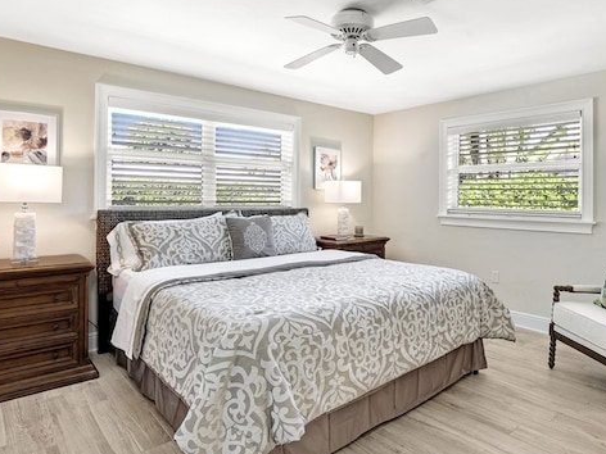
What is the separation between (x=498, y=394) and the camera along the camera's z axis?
8.54 feet

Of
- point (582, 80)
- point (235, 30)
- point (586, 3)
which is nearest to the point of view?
point (586, 3)

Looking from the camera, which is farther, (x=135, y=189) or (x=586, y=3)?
(x=135, y=189)

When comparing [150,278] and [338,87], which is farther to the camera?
[338,87]

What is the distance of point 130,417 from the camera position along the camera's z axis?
8.01 feet

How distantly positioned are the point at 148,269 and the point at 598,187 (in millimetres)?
3762

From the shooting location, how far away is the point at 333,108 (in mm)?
4918

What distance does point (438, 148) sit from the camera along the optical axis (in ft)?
15.0

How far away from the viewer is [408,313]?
2.31 m

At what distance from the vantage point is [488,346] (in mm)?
3494

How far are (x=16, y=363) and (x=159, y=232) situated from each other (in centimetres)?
118

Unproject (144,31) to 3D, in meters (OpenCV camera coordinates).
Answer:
(-1.09, -1.36, 2.84)

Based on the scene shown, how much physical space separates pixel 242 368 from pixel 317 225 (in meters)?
3.29

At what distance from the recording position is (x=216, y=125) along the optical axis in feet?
13.3

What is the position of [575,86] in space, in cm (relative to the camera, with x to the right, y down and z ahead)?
(248, -128, 344)

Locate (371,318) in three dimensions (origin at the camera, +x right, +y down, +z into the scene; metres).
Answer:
(0.36, 0.48, 2.12)

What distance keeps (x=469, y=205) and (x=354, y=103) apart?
5.85 feet

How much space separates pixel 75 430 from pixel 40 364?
2.53 ft

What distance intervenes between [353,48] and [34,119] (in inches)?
95.5

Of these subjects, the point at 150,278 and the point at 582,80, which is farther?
the point at 582,80

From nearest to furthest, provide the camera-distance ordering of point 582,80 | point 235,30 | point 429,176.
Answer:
point 235,30 < point 582,80 < point 429,176

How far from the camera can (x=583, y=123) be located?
3.41 meters

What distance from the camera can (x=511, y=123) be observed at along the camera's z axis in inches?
155
